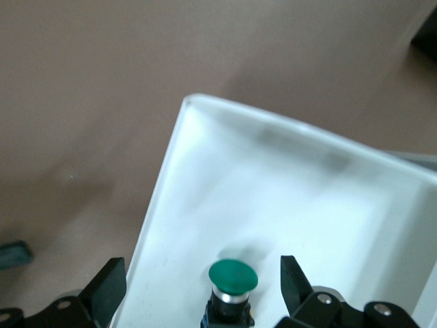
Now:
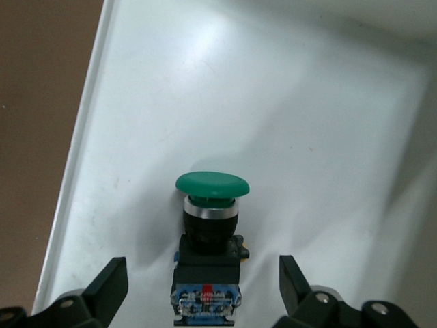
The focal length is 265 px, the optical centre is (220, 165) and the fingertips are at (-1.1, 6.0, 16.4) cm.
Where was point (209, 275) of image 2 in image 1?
out of view
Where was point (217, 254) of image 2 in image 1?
[233, 323]
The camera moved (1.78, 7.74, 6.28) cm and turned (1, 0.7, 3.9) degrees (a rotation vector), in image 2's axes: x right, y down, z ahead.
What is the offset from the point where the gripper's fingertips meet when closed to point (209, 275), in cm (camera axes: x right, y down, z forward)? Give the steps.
Match in image 1: out of view, so can't triangulate
Depth by eye ~ 15.3 cm
Right of the camera = (x - centre x) * depth / focal length = (209 - 220) * 15.3 / 265 = -0.6 cm
Down from the camera = (y - centre y) * depth / focal length = (275 - 165) * 15.3 / 265 = 6.4 cm
From the fingertips = (right, down, depth) - fingertips = (-0.6, 6.4, 15.3) - (-1.1, 6.0, 16.4) = (0.5, 0.4, -1.1) cm
Between the fingers? yes
